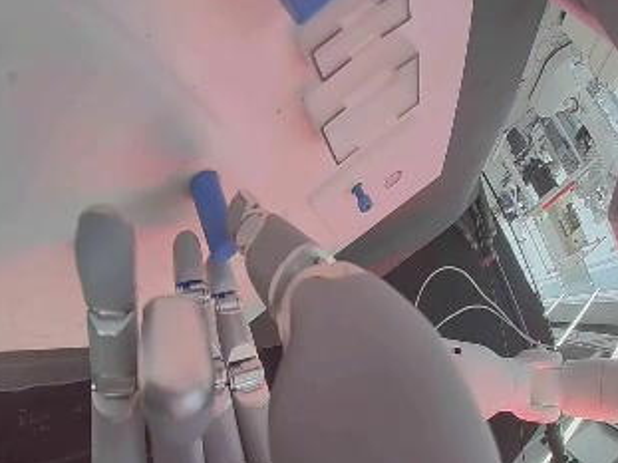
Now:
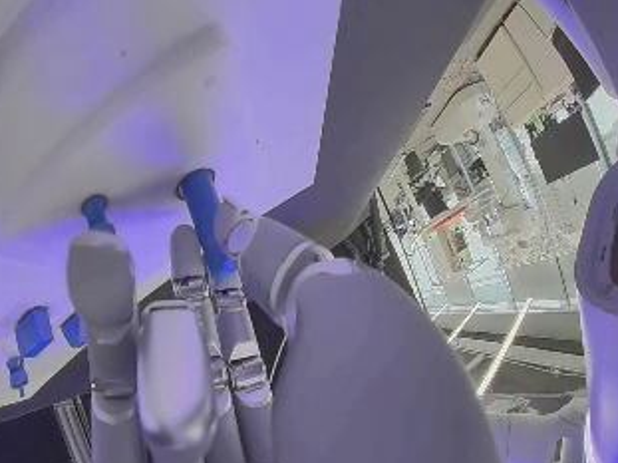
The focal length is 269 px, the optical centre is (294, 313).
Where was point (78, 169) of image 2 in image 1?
[356, 169]
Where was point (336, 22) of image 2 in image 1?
[457, 95]
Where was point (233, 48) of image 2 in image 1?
[419, 118]
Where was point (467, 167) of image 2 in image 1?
[573, 137]
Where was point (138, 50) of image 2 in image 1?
[392, 124]
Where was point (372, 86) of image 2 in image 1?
[474, 113]
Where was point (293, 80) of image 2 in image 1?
[438, 123]
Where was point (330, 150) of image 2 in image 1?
[452, 152]
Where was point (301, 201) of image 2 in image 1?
[433, 187]
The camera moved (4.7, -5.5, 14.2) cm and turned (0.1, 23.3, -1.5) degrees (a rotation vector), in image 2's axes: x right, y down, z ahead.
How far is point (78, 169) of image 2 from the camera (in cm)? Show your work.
In image 1: (356, 169)
Lens distortion: too large to triangulate
Estimated depth ~ 7.5 cm
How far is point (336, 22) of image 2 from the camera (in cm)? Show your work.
In image 1: (457, 95)
Lens distortion: too large to triangulate
Estimated depth ~ 8.9 cm
